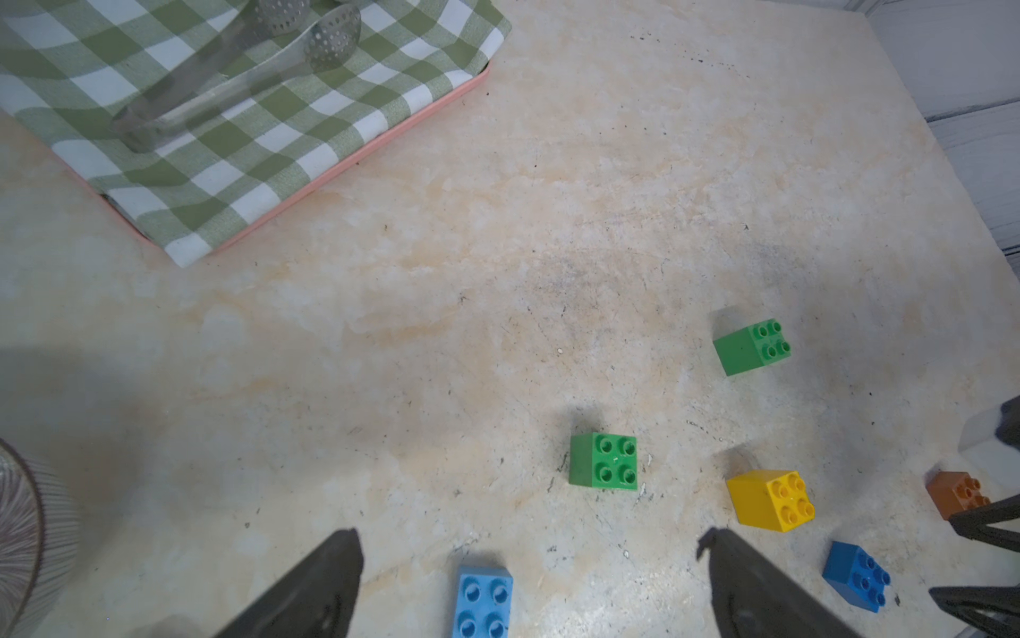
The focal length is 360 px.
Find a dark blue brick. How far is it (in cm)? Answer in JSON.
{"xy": [855, 574], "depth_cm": 27.0}
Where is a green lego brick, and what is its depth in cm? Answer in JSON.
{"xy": [603, 455], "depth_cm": 22.4}
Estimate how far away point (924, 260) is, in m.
0.437
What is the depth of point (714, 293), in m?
0.333
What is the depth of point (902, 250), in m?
0.430
